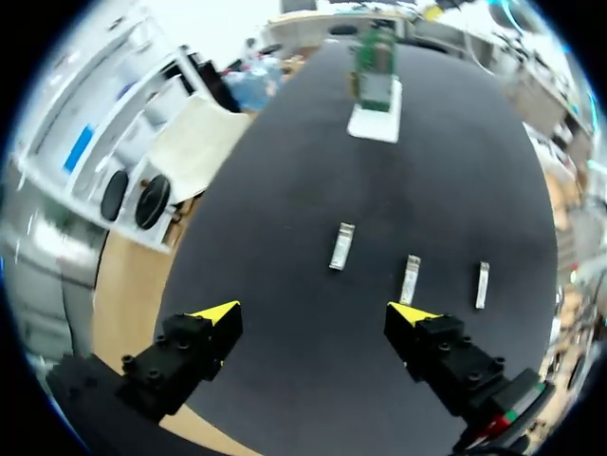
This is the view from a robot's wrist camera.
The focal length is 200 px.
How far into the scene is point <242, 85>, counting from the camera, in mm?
1424 mm

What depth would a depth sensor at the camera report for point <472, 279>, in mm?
184 mm

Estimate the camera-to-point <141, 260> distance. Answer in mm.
1329 mm

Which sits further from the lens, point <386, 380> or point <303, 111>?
point <303, 111>

